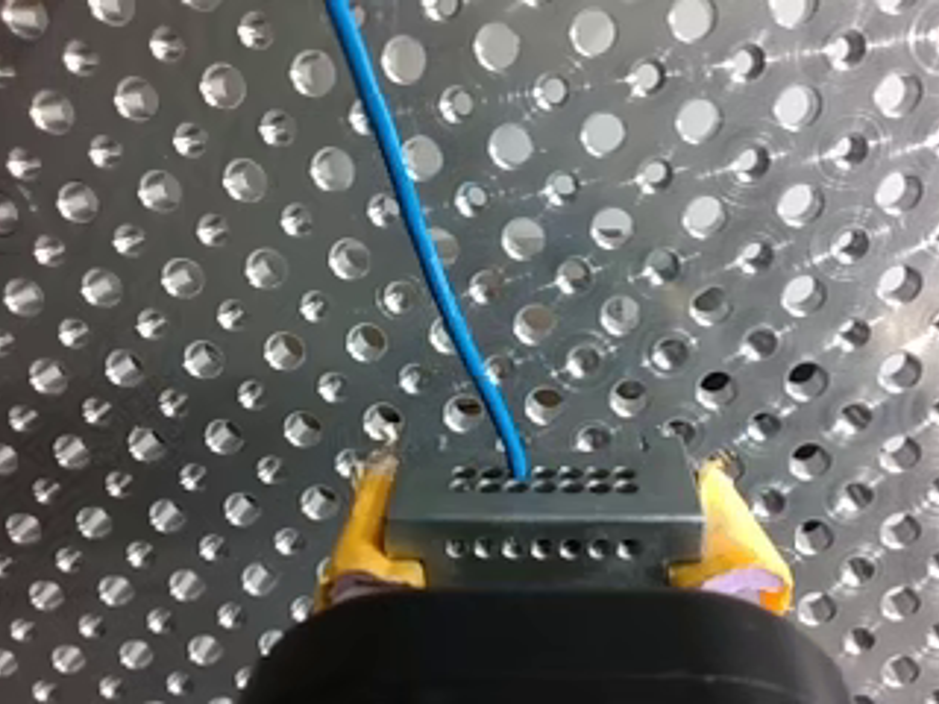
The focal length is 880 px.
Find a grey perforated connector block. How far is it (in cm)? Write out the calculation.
Location: (588, 526)
Edge pixels: (387, 532), (700, 510)
Span in the image = √((700 − 387)² + (532 − 510)²) = 314 px
Physical span ≈ 4.1 cm
Depth = focal length × physical span ÷ span in the image = 880 × 4.1 ÷ 314 = 11.5 cm
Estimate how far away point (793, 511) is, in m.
0.213
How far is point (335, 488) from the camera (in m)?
0.221
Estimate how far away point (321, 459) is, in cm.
21.8
